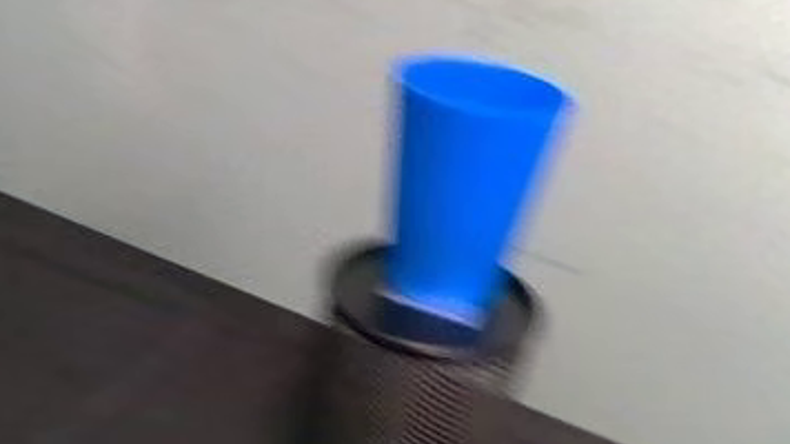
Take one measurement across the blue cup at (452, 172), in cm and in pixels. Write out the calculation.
True span ≈ 9.9 cm
Endpoints: (403, 301), (494, 65)
Apparent span = √((494 - 403)² + (301 - 65)²) = 253 px
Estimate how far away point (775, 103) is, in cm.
57.4
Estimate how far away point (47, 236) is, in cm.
52.1
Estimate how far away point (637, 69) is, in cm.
61.0
